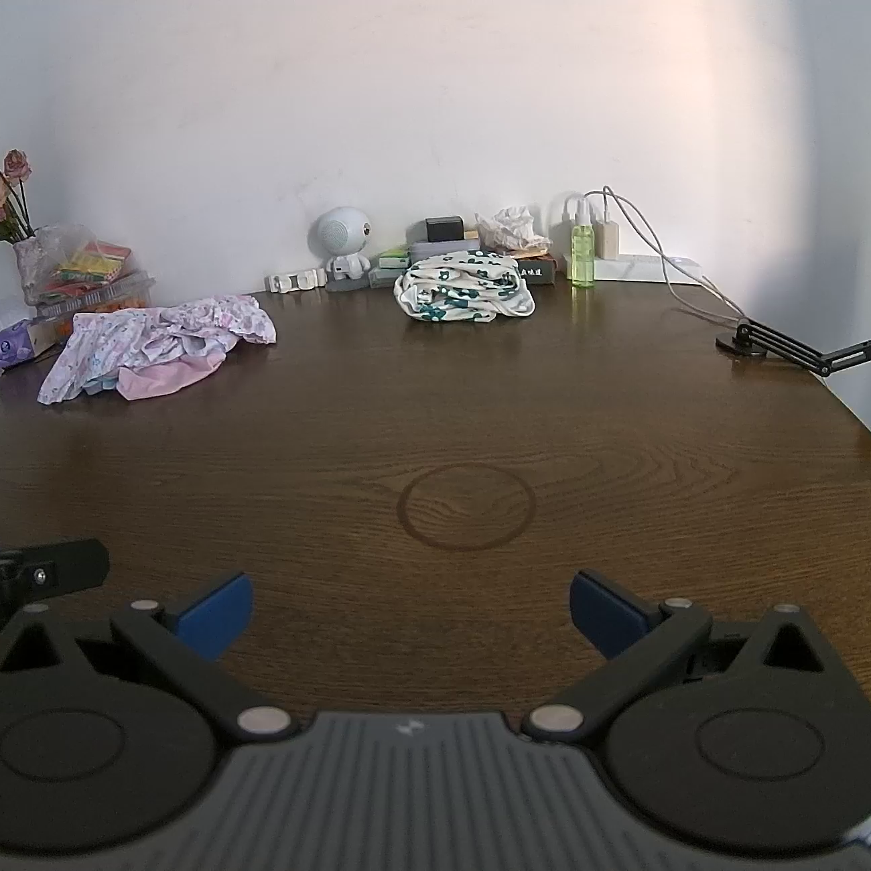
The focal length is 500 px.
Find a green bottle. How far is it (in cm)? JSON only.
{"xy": [582, 237], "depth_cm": 62.0}
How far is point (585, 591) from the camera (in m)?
0.120
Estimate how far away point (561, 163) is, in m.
0.648
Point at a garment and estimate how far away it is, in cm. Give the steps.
Position in the image: (463, 285)
Opposite edges: (394, 286), (526, 286)
Span in pixels = 526 - 394 = 132 px
True span ≈ 15.2 cm
Distance from the camera = focal length × true span / span in pixels = 500 × 15.2 / 132 = 57.6 cm
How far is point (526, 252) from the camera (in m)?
0.676
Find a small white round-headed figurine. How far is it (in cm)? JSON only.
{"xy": [344, 228], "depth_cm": 70.5}
